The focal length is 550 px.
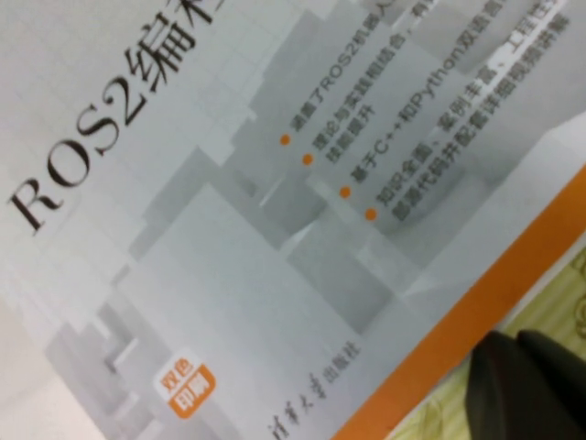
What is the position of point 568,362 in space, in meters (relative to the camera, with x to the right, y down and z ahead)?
(0.050, 0.024, 0.102)

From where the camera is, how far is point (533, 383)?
0.094m

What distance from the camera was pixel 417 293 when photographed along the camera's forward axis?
124mm

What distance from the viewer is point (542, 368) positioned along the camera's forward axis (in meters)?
0.101

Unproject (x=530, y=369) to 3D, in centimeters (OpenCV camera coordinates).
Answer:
(4.2, 2.4, 9.9)

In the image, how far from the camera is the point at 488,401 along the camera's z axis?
10.3 cm

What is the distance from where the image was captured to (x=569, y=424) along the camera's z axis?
8.2cm

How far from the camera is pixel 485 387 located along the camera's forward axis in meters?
0.105

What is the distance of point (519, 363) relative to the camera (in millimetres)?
101

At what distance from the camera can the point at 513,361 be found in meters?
0.102

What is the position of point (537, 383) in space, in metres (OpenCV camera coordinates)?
(0.041, 0.025, 0.094)

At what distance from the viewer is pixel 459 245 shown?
122 millimetres
